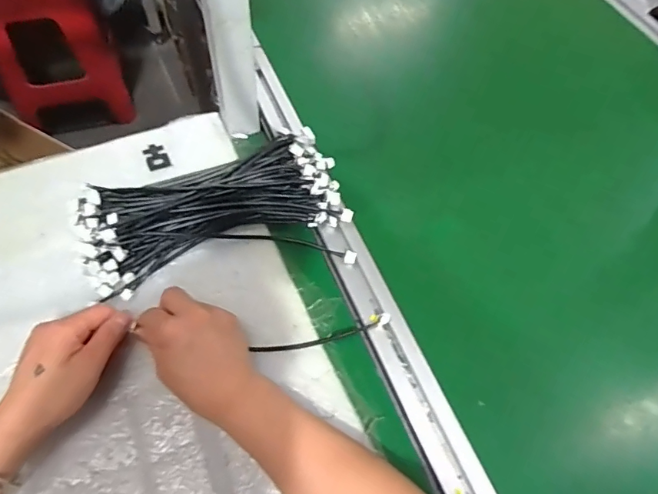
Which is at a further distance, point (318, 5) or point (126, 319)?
point (318, 5)

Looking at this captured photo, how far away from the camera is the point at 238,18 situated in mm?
461

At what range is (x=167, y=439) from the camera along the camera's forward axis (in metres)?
0.389

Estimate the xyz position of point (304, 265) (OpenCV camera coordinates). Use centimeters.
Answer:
(-2.6, 2.0, 49.3)

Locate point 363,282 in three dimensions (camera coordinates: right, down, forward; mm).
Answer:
(36, 37, 493)

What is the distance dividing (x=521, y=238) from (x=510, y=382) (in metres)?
0.180

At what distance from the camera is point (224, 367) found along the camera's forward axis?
0.371m

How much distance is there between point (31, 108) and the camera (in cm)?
145.2

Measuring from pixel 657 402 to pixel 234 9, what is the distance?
1.935 feet

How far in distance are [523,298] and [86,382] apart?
0.487 metres

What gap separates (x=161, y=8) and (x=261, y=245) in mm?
1691

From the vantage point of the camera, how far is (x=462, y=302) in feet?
2.005

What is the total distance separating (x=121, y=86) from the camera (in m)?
1.604

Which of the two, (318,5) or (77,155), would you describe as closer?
(77,155)

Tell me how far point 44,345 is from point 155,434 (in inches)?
4.48

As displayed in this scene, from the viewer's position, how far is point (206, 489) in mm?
373

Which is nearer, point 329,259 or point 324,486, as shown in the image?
point 324,486

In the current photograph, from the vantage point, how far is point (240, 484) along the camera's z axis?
375mm

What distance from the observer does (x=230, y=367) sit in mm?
373

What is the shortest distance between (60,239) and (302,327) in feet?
0.858

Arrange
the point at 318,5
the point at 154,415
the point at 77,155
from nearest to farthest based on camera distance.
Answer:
the point at 154,415
the point at 77,155
the point at 318,5

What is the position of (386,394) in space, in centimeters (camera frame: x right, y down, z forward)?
(5.3, 13.7, 43.4)

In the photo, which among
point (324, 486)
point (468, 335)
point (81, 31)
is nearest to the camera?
point (324, 486)
